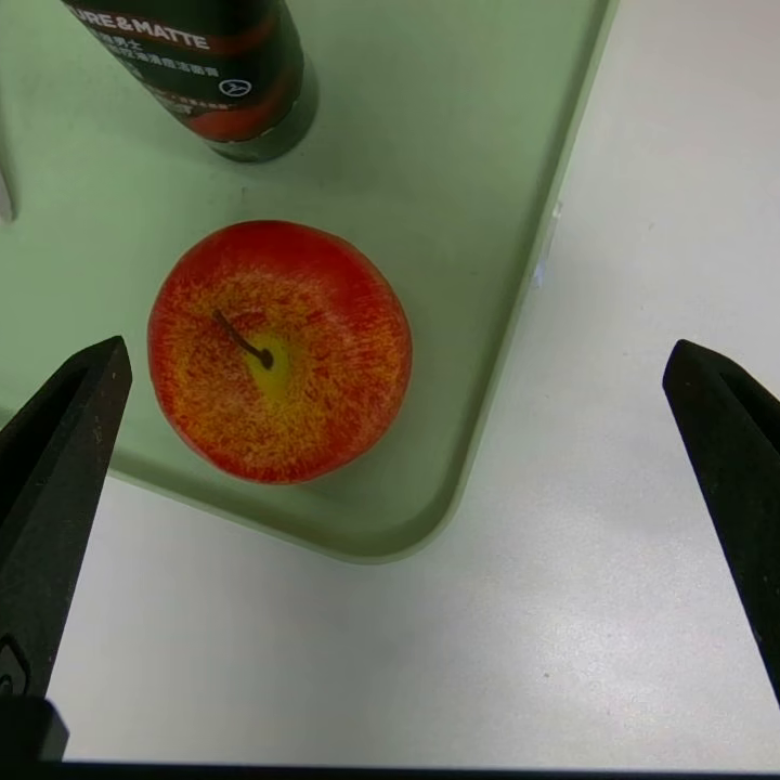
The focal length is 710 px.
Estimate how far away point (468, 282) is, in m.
0.246
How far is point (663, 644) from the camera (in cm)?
23.7
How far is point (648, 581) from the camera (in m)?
0.238
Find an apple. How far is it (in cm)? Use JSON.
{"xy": [277, 315], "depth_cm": 18.9}
